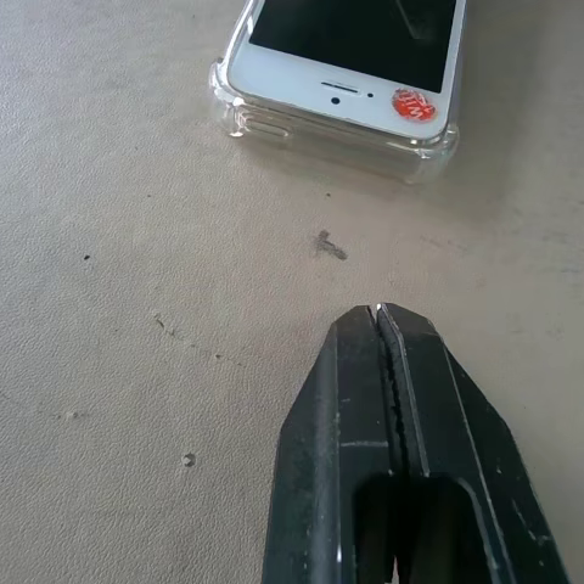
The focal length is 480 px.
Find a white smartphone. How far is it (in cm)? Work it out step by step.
Position in the image: (348, 55)
Endpoints: (209, 76), (458, 93)
Apparent span = sqrt((458 - 209)**2 + (93 - 76)**2) = 250 px
Physical span ~ 6.7 cm
Distance from the camera = focal length * physical span / apparent span = 480 * 6.7 / 250 = 12.9 cm
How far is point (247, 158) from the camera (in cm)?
12.0
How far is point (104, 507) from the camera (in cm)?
8.6
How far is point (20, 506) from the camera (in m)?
0.085
